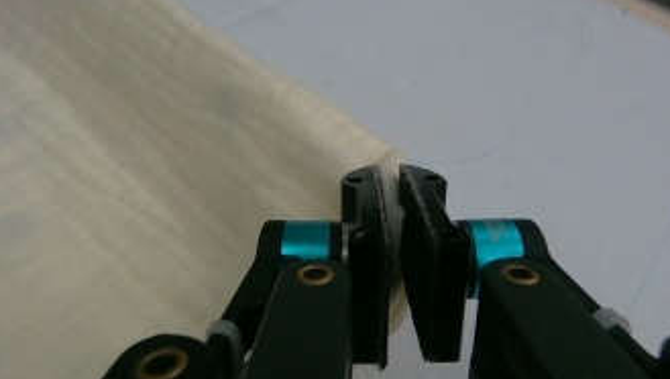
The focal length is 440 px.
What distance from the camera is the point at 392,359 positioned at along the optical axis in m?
0.13

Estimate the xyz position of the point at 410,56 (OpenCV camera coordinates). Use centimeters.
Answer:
(3.7, -6.6, 21.9)

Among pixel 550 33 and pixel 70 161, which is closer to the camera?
pixel 70 161

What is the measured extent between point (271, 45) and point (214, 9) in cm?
4.1

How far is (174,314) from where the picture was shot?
0.433 feet

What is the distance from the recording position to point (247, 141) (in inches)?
5.01

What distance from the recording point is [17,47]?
19.3 centimetres

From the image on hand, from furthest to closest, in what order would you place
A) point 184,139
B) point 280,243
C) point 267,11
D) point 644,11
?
point 644,11
point 267,11
point 184,139
point 280,243

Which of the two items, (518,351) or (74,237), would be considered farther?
(74,237)

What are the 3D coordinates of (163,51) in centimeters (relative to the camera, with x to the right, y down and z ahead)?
(-5.9, -4.8, 15.4)

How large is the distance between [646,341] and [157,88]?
0.18 meters

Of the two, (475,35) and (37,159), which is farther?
(475,35)

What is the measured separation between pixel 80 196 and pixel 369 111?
0.379ft

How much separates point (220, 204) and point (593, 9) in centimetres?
26.0

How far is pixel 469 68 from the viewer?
0.22m

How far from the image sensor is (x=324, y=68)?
207 mm

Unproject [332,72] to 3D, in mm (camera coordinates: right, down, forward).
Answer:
(-1, -55, 206)

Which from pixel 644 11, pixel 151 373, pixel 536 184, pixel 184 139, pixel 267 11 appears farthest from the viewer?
pixel 644 11

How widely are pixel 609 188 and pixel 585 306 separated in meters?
0.14

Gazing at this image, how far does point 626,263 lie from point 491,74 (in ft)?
0.35

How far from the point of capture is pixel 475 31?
0.24 m

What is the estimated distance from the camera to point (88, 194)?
0.15 metres

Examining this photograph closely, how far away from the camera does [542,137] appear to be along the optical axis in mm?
193
